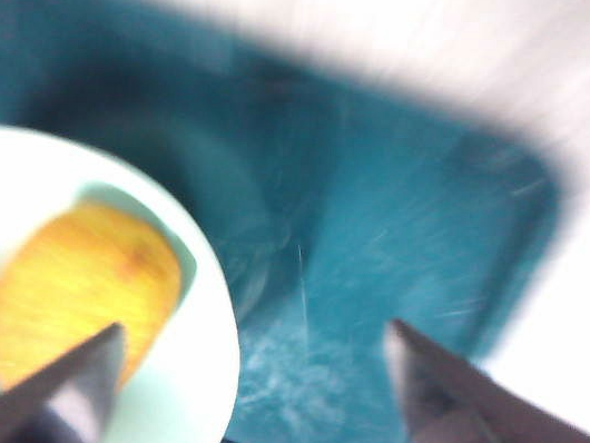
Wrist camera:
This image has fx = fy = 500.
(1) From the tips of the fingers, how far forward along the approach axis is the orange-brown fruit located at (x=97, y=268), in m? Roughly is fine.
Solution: 0.03 meters
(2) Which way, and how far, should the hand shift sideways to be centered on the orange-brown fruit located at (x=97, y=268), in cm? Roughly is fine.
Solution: left: 5 centimeters
